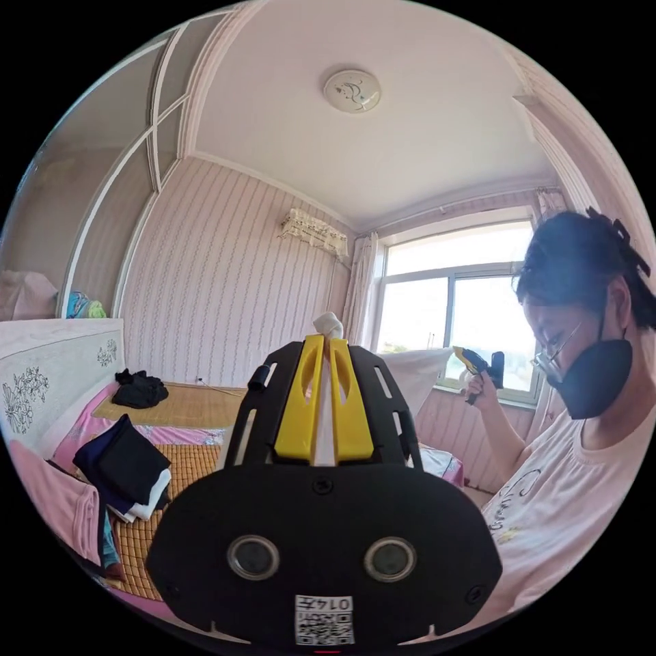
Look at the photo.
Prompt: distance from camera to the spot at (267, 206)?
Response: 2037 millimetres

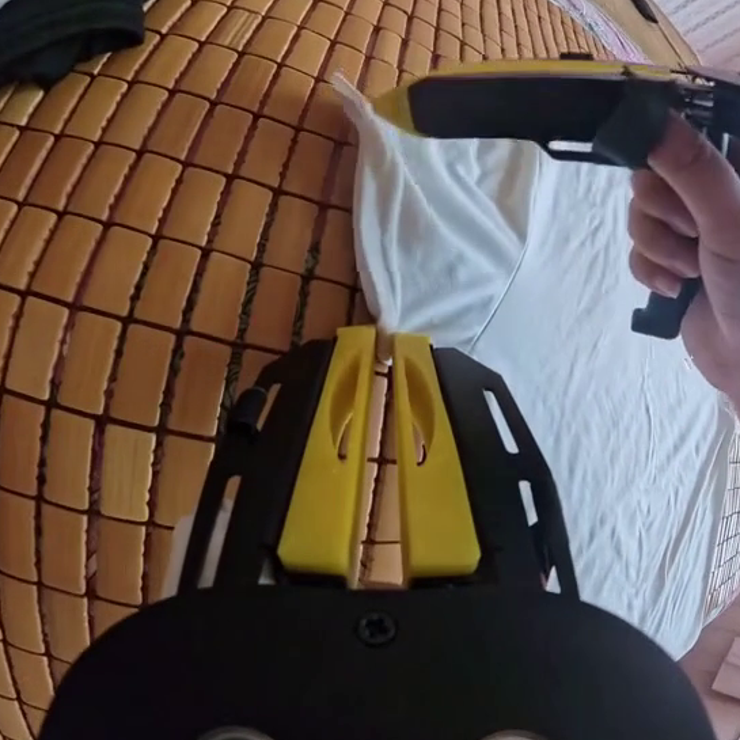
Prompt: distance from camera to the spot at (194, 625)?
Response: 49 millimetres

